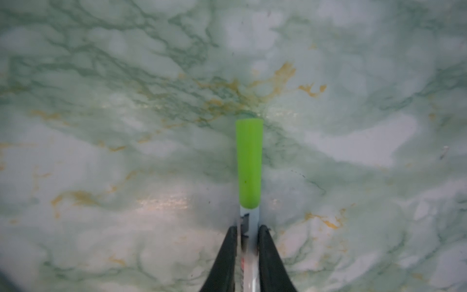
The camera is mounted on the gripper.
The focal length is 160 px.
1. Suppose the wrist-camera picture is spun 180 degrees. Of the white pen at (248, 220) or the green cap at (248, 164), which ends up closer to the image's bottom?
The green cap
2. In a coordinate system for this image where y increases upward, would the green cap at (248, 164) get a lower y value than the white pen at (248, 220)?
No
